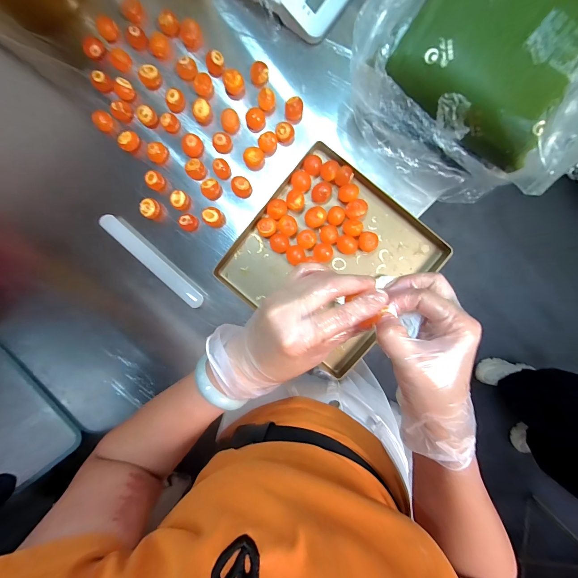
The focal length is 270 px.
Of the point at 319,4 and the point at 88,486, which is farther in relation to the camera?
the point at 319,4

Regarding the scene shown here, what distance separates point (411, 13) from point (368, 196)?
0.22 metres

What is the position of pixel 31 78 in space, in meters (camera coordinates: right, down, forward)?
(-0.509, -0.416, 0.542)

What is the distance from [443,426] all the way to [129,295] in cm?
81.2

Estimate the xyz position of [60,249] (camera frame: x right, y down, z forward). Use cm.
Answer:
(-53.0, -9.2, 63.6)

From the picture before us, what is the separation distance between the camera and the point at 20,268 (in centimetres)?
57.5

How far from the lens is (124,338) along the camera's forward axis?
0.73 meters

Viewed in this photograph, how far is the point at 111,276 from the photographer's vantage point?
73.8 centimetres

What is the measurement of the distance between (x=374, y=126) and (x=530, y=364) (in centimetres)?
165.2

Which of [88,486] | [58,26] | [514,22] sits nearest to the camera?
[88,486]

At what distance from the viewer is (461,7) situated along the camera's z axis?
1.073 ft

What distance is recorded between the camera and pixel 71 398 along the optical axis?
54.1 cm

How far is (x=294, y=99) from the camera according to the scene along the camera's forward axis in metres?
0.45

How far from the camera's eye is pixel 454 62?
0.33 m

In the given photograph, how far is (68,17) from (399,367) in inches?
30.58

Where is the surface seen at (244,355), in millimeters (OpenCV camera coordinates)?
(-37, 55, 228)

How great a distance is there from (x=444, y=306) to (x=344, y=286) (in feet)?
0.25

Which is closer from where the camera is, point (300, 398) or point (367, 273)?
point (300, 398)

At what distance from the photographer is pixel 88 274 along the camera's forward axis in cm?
69.0

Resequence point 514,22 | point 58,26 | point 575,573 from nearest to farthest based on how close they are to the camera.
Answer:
point 514,22, point 58,26, point 575,573

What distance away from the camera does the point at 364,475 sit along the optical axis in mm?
307

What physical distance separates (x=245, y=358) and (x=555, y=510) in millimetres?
1927

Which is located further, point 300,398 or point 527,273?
point 527,273
